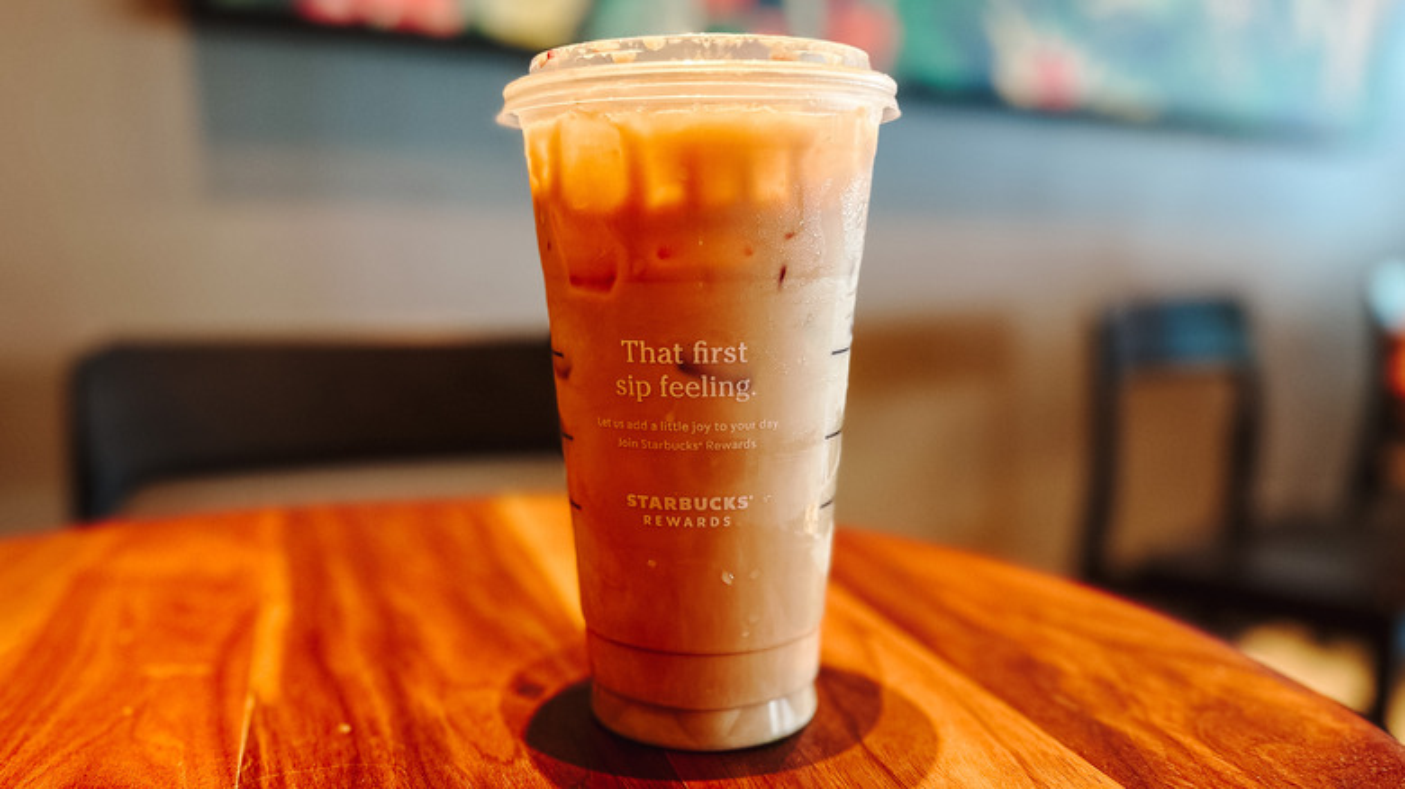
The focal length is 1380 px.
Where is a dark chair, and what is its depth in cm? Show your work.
Position in the image: (296, 408)
Opposite edges: (72, 426), (552, 389)
Size in the image = √((552 − 72)² + (426 − 389)²) = 481 px
Real size ≈ 35.7 cm
Distance from the camera = focal length × real size ÷ size in the image = 1380 × 35.7 ÷ 481 = 102.4 cm
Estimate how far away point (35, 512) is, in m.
1.038
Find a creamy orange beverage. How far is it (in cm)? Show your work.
Position in the image: (703, 355)
Opposite edges: (697, 36), (703, 744)
Size in the image = √((703 − 697)² + (744 − 36)²) = 708 px
Real size ≈ 18.6 cm
Distance from the camera = focal length × real size ÷ size in the image = 1380 × 18.6 ÷ 708 = 36.3 cm
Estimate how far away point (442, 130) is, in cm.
110.3
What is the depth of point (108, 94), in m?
0.990
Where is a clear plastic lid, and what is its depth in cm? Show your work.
Position in the image: (699, 72)
Opposite edges: (505, 90), (887, 76)
Size in the image = √((887 − 505)² + (90 − 76)²) = 382 px
Real size ≈ 9.8 cm
Distance from the camera = focal length × real size ÷ size in the image = 1380 × 9.8 ÷ 382 = 35.4 cm
